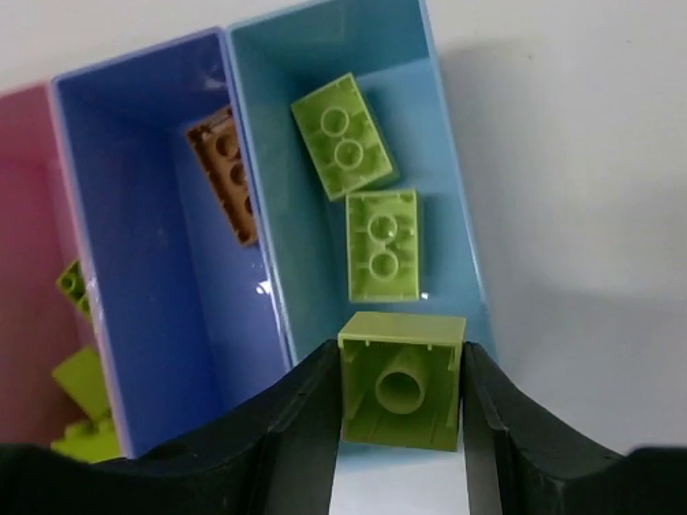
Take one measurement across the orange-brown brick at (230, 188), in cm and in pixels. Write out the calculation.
Physical size ≈ 6.3 cm
Endpoints: (207, 118), (249, 245)
Size in the image = √((249 − 207)² + (245 − 118)²) = 134 px
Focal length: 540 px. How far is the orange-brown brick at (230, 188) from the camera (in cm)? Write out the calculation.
Distance from the camera = focal length × physical size ÷ size in the image = 540 × 6.3 ÷ 134 = 25.4 cm
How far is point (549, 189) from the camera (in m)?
0.246
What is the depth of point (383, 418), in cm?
13.7
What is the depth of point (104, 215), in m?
0.216
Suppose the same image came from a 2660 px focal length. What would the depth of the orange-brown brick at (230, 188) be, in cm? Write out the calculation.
Distance from the camera = focal length × physical size ÷ size in the image = 2660 × 6.3 ÷ 134 = 125.1 cm
